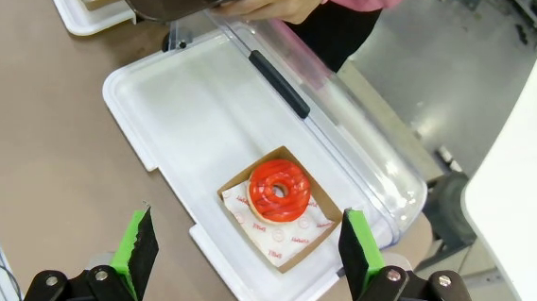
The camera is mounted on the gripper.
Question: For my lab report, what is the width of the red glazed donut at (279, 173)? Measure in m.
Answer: About 0.088 m.

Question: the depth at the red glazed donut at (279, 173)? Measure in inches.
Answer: About 18.9 in.

